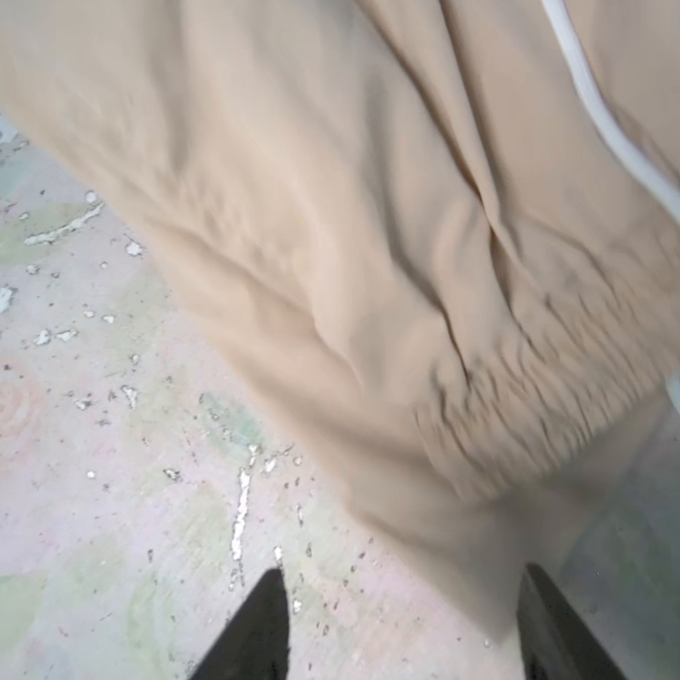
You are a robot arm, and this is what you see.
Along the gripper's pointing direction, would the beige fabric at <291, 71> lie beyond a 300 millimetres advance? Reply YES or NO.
NO
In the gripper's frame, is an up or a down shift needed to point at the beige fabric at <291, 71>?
up
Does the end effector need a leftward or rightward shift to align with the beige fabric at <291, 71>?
left
